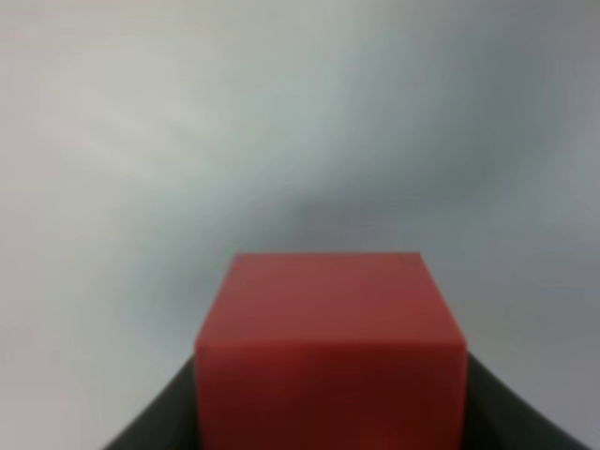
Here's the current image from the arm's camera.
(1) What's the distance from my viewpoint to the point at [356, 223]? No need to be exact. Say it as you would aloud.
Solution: six inches
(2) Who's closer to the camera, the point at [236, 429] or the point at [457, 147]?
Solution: the point at [236, 429]
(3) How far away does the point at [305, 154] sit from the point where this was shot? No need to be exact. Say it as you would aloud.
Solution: six inches
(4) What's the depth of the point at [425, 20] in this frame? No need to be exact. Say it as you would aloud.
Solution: six inches
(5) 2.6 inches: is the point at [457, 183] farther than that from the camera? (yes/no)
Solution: yes
